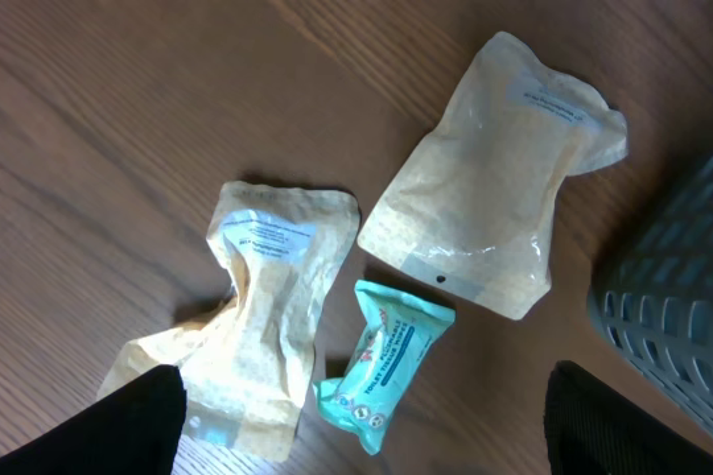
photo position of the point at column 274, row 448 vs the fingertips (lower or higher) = lower
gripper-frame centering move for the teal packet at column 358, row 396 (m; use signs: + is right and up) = (0.015, -0.178)
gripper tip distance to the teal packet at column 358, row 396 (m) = 0.245
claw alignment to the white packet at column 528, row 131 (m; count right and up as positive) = (0.144, 0.002)
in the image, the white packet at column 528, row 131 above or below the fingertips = above
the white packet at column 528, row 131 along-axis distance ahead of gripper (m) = 0.257
